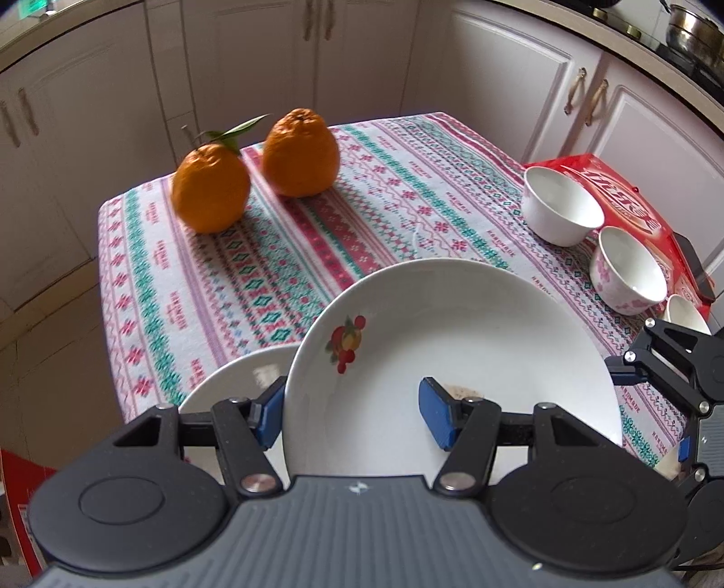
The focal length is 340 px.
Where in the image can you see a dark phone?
[693,266]

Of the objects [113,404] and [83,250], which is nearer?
[113,404]

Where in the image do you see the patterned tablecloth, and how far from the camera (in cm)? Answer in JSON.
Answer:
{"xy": [362, 189], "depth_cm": 35.7}

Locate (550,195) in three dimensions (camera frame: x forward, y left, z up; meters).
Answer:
(0.360, -0.242, 0.136)

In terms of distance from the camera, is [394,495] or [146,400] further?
[146,400]

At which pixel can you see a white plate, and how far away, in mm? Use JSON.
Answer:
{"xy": [453, 344], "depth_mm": 172}

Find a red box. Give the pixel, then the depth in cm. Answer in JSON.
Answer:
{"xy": [611, 180], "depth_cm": 51.0}

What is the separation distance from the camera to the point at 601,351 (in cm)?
26.7

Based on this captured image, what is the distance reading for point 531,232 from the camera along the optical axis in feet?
1.161

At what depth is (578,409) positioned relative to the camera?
0.149m

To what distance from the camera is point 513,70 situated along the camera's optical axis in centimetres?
69.3

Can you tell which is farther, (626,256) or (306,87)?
(306,87)

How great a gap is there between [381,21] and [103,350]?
1310mm

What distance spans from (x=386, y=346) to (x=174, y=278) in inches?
8.15

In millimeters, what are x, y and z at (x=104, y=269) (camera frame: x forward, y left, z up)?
(263, 250, 33)

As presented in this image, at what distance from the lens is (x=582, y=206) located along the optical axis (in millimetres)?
341

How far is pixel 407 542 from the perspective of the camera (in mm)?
45

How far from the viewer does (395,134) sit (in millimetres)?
442

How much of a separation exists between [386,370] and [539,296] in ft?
0.314

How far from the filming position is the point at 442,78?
0.913 metres

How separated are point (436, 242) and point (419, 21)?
3.391ft
